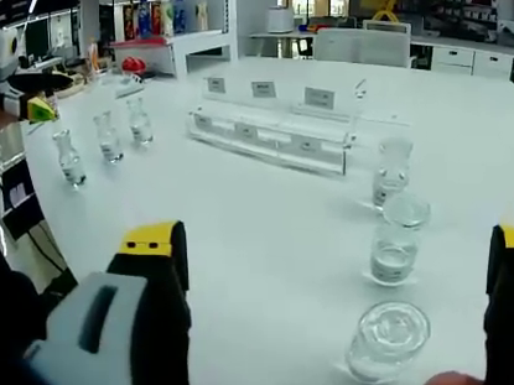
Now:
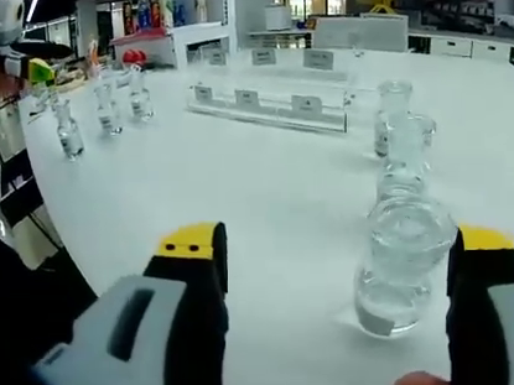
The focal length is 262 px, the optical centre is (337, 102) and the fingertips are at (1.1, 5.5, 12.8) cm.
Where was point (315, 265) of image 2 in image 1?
[313, 317]
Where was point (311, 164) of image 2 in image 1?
[310, 210]
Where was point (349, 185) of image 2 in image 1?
[346, 234]
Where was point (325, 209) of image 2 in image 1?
[323, 262]
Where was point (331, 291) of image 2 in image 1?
[325, 341]
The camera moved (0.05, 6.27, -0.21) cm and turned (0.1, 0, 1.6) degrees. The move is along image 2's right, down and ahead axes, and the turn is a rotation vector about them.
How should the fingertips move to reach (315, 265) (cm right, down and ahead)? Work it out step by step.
Same point in image 1: (313, 317)
Lens distortion: too large to triangulate
Estimated depth ≈ 17.1 cm
Right of the camera ≈ -1.7 cm
Down from the camera ≈ 12.4 cm
From the fingertips = (right, down, depth) − fingertips = (-1.7, 12.4, 17.1) − (1.1, 5.5, 12.8) = (-2.8, 6.9, 4.3) cm
If I closed now, would that point be between the fingertips? no
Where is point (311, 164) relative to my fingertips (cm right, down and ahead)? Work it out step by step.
Same point in image 1: (310, 210)
Lens distortion: too large to triangulate
Estimated depth ≈ 31.2 cm
Right of the camera ≈ -3.2 cm
Down from the camera ≈ 7.5 cm
From the fingertips = (right, down, depth) − fingertips = (-3.2, 7.5, 31.2) − (1.1, 5.5, 12.8) = (-4.3, 2.0, 18.4) cm
If I closed now, would that point be between the fingertips? no
